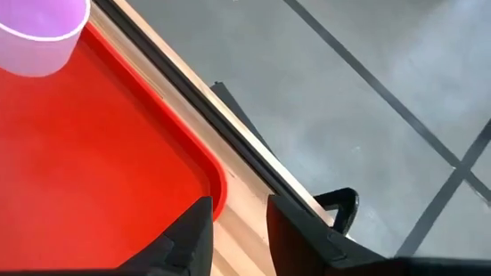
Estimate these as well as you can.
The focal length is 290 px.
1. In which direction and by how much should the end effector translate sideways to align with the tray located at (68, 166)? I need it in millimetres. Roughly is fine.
left by 211
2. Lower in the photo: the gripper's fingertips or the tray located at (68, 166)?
the gripper's fingertips
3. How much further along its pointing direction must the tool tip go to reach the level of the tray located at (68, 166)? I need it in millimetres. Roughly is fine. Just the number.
276
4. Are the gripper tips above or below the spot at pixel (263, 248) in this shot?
above
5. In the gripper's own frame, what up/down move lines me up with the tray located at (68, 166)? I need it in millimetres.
down by 99
